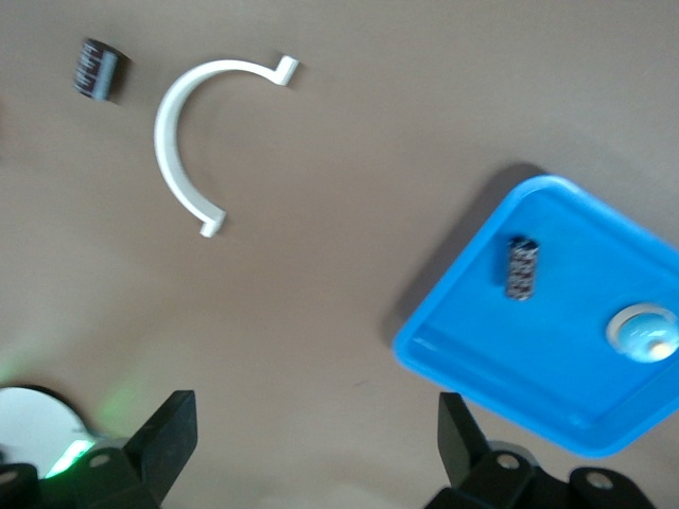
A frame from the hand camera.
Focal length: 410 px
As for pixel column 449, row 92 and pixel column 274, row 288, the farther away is pixel column 274, row 288.
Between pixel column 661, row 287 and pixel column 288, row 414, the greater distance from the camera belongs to pixel column 288, row 414.
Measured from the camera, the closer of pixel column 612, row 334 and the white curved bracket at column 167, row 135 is the white curved bracket at column 167, row 135.
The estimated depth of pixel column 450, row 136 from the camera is 16 inches.
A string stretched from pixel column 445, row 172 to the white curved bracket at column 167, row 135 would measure 11 inches.
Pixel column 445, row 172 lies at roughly 16 inches from the camera.
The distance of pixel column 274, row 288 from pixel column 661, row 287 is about 17 inches.
